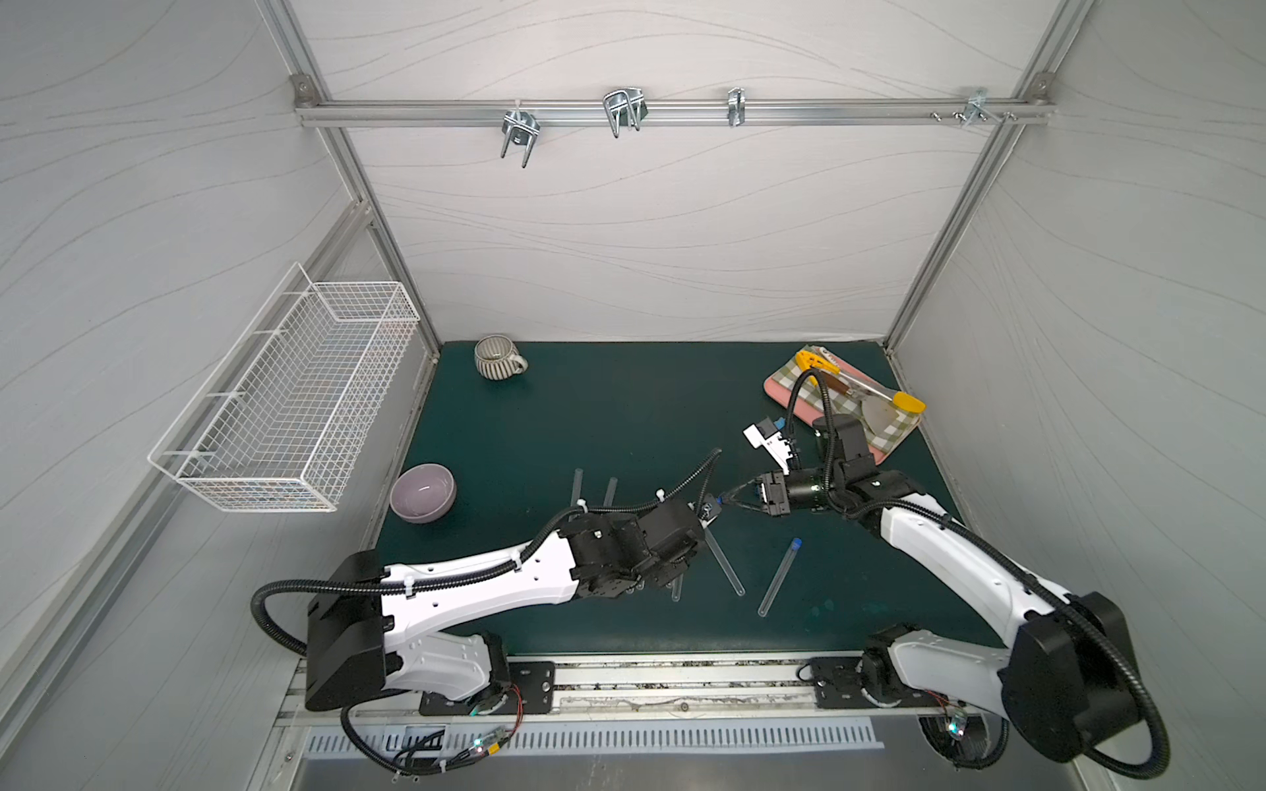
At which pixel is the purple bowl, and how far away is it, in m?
(425, 493), 0.938 m
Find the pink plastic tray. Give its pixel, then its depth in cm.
(858, 370), 116.8 cm
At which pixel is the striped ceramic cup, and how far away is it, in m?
(498, 359), 1.105 m
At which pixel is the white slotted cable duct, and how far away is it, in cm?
(854, 732), 71.7 cm
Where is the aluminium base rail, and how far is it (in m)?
(555, 687), 0.754 m
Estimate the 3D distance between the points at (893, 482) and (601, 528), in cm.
37.7
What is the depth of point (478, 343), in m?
1.129
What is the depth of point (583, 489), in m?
0.966
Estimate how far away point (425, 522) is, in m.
0.869
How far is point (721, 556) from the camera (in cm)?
88.1
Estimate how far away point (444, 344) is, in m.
1.247
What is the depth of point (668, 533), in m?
0.551
